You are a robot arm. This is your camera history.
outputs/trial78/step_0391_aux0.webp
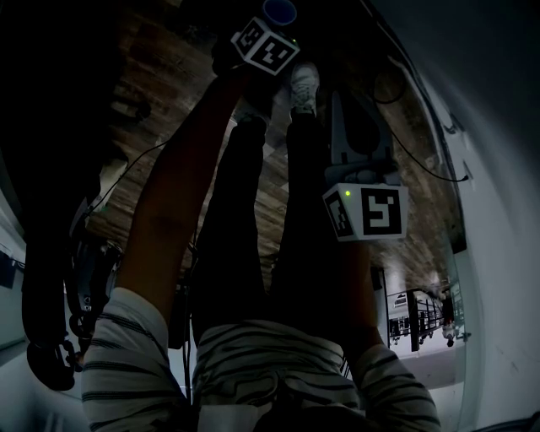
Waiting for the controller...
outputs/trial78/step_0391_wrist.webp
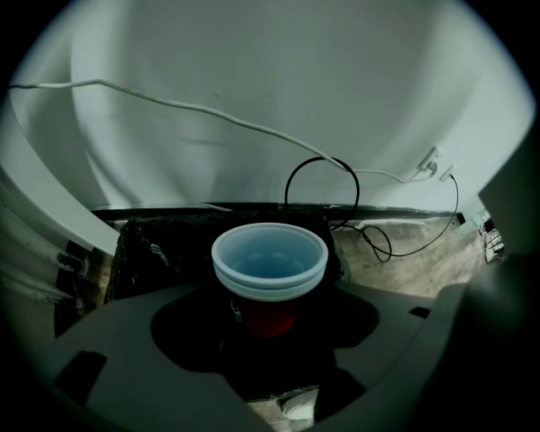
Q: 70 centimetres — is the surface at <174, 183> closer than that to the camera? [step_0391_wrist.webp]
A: yes
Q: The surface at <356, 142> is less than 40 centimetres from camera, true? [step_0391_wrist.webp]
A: yes
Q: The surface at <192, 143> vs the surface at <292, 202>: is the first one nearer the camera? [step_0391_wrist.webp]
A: yes
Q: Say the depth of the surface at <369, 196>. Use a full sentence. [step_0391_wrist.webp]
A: Relative to the camera, the surface at <369, 196> sits at a depth of 38.0 centimetres.
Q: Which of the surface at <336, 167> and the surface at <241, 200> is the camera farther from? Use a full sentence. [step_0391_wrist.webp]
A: Out of the surface at <336, 167> and the surface at <241, 200>, the one further from the camera is the surface at <241, 200>.
